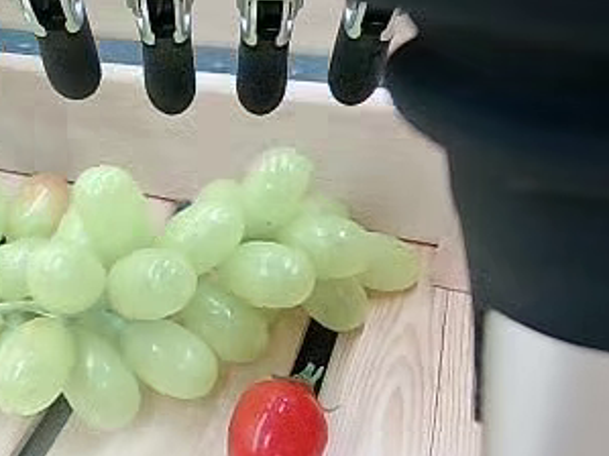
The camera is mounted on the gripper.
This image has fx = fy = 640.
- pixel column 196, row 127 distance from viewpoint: 10 in
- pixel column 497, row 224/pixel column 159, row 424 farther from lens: pixel column 159, row 424
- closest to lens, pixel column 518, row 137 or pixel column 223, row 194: pixel column 518, row 137
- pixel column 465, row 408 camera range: 8 in
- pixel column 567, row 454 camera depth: 3 in
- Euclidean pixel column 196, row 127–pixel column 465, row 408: 6 in
